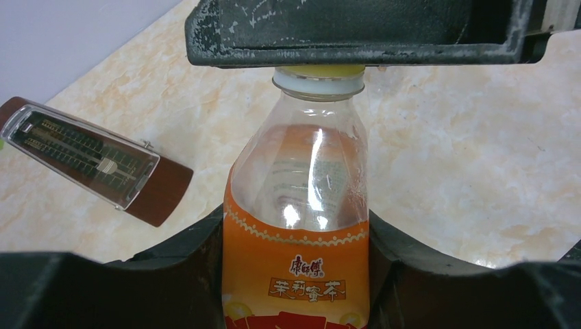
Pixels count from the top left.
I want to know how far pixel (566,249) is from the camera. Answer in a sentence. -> Seen from the camera, pixel (566,249) lies at a depth of 30.1 centimetres.
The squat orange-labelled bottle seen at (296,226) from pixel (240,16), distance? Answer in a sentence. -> Pixel (240,16) lies at a distance from the squat orange-labelled bottle seen at (296,226) of about 6.0 centimetres.
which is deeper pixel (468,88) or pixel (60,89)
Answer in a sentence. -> Of pixel (468,88) and pixel (60,89), the camera is farther from pixel (60,89).
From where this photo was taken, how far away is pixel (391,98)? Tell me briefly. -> Along the camera's viewing axis, pixel (391,98) is 40.6 centimetres out.
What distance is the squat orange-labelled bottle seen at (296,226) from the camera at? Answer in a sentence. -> Along the camera's viewing axis, the squat orange-labelled bottle seen at (296,226) is 9.0 centimetres out.
